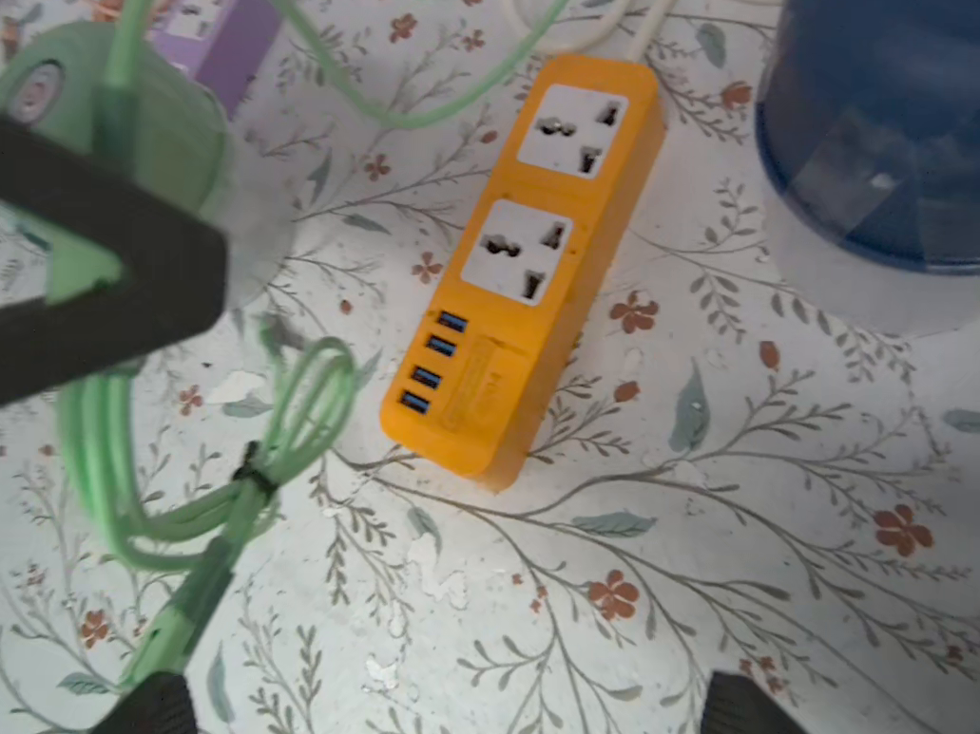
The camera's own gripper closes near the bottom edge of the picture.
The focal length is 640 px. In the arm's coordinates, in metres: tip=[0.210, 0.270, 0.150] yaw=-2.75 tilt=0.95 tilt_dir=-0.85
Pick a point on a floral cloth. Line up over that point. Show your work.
Floral cloth: at (531, 632)
Spot straight below the gripper: (622, 682)
Gap right in the picture ≈ -0.029 m
Gap up in the picture ≈ 0.014 m
Picture right, in the arm's axes = (cos(yaw), sin(yaw)) = (cos(-2.75), sin(-2.75)) = (-0.924, -0.382)
Picture up, in the arm's axes = (-sin(yaw), cos(yaw)) = (0.382, -0.924)
Move = gap right × picture right + gap up × picture up = -0.029 × (-0.924, -0.382) + 0.014 × (0.382, -0.924) = (0.032, -0.002) m
New position = tip + move = (0.210, 0.270) + (0.032, -0.002) = (0.242, 0.268) m
Length of the move = √(0.032² + (-0.002)²) = 0.032 m
Lined up before moving (within 0.02 m)? 0.032 ≥ 0.02, so no
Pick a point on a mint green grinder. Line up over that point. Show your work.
Mint green grinder: at (177, 140)
Spot straight below the gripper: (622, 682)
Gap right in the picture ≈ -0.135 m
Gap up in the picture ≈ 0.177 m
Picture right, in the arm's axes = (cos(yaw), sin(yaw)) = (cos(-2.75), sin(-2.75)) = (-0.924, -0.382)
Picture up, in the arm's axes = (-sin(yaw), cos(yaw)) = (0.382, -0.924)
Move = gap right × picture right + gap up × picture up = -0.135 × (-0.924, -0.382) + 0.177 × (0.382, -0.924) = (0.192, -0.112) m
New position = tip + move = (0.210, 0.270) + (0.192, -0.112) = (0.402, 0.158) m
Length of the move = √(0.192² + (-0.112)²) = 0.222 m
Lined up before moving (within 0.02 m)? 0.222 ≥ 0.02, so no
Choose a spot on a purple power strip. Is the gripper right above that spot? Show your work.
Purple power strip: at (215, 21)
Spot straight below the gripper: (622, 682)
Gap right in the picture ≈ -0.180 m
Gap up in the picture ≈ 0.303 m
Picture right, in the arm's axes = (cos(yaw), sin(yaw)) = (cos(-2.75), sin(-2.75)) = (-0.924, -0.382)
Picture up, in the arm's axes = (-sin(yaw), cos(yaw)) = (0.382, -0.924)
Move = gap right × picture right + gap up × picture up = -0.180 × (-0.924, -0.382) + 0.303 × (0.382, -0.924) = (0.282, -0.211) m
New position = tip + move = (0.210, 0.270) + (0.282, -0.211) = (0.492, 0.059) m
Length of the move = √(0.282² + (-0.211)²) = 0.352 m
Lined up (within 0.02 m)? 0.352 ≥ 0.02, so no
